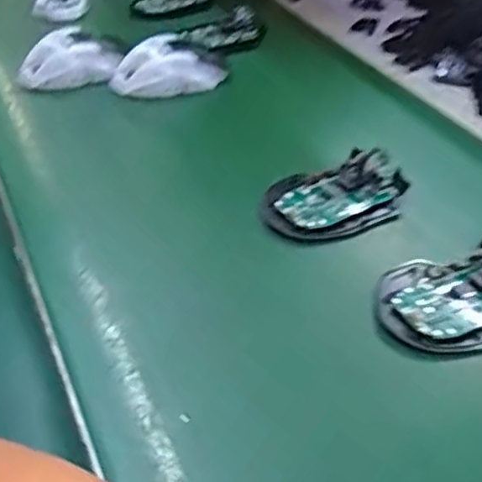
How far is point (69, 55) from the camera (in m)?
0.59
